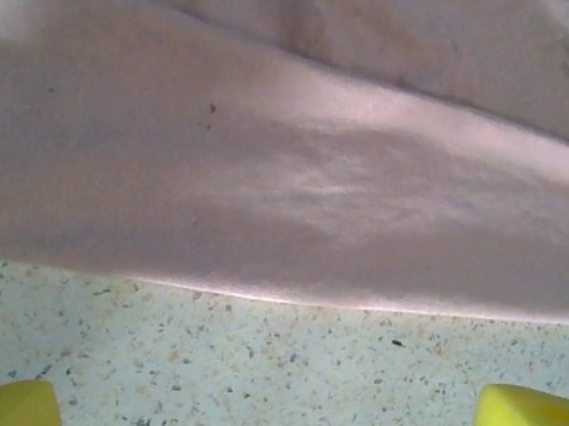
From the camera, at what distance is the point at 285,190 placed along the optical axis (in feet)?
0.773

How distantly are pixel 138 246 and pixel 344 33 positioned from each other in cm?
13.4

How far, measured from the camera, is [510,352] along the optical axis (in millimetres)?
297

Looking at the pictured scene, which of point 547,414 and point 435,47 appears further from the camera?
point 435,47

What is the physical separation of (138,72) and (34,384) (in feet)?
0.484

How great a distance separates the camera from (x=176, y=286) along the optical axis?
21.3 centimetres

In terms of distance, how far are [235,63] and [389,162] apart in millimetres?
86

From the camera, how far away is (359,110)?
10.01 inches

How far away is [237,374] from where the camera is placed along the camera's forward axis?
0.225 metres

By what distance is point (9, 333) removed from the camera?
0.609ft

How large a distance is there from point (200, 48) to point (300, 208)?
3.10 inches

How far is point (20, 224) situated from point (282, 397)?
12.7 cm

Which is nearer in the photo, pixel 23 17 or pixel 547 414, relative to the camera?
pixel 547 414

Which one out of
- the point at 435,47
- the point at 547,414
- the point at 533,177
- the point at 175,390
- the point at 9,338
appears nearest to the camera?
the point at 547,414

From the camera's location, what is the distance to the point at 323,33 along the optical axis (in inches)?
9.68

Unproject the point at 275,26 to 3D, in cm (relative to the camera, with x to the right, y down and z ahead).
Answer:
(-0.4, -8.0, 23.5)

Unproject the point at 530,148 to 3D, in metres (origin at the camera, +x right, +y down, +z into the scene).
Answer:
(0.134, -0.036, 0.305)

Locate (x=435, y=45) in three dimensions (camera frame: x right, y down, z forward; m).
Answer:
(0.075, -0.084, 0.276)

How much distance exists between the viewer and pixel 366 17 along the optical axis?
0.257m

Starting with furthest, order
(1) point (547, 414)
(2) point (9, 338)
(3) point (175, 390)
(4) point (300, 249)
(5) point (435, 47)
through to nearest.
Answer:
(5) point (435, 47)
(4) point (300, 249)
(3) point (175, 390)
(2) point (9, 338)
(1) point (547, 414)

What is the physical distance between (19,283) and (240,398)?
0.323 ft

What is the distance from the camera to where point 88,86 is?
0.652 ft

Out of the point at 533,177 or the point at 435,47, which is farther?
the point at 533,177
